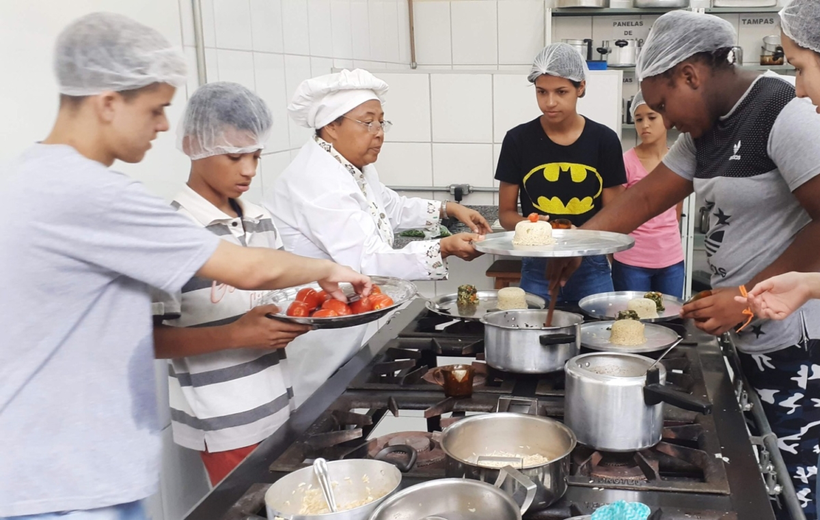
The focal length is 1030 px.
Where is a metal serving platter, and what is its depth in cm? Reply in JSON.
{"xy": [561, 246], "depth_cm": 270.9}
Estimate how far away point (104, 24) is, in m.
1.953
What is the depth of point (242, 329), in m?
2.290
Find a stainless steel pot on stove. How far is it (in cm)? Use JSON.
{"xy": [620, 401], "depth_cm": 204.1}
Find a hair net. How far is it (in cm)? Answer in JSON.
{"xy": [113, 56], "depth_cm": 191.6}
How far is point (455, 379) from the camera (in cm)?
234.6
